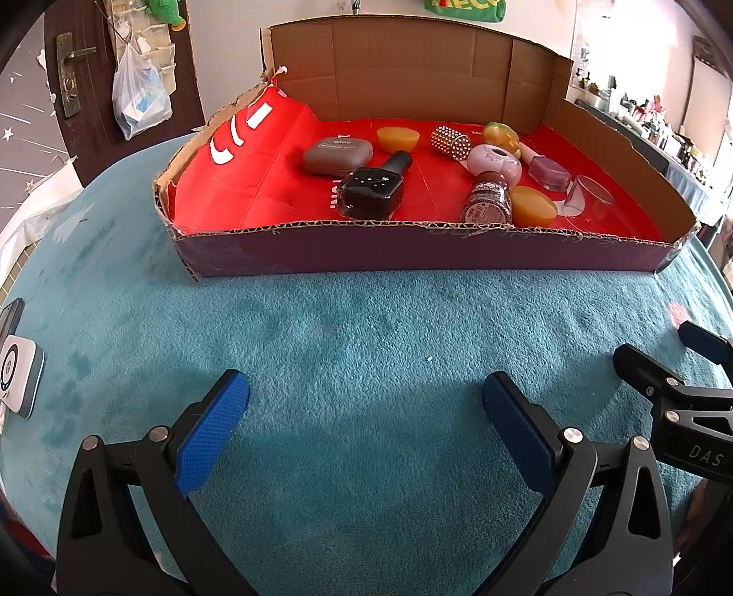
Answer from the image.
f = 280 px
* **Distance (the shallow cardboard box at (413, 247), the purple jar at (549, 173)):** 18.5 cm.
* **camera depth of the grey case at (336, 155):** 18.9 cm.
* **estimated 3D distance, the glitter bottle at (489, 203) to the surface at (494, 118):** 24.9 cm.
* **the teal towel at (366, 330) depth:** 12.4 cm.
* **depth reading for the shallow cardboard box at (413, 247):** 12.0 cm.
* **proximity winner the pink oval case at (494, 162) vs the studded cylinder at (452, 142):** The pink oval case.
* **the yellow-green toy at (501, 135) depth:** 21.4 cm.
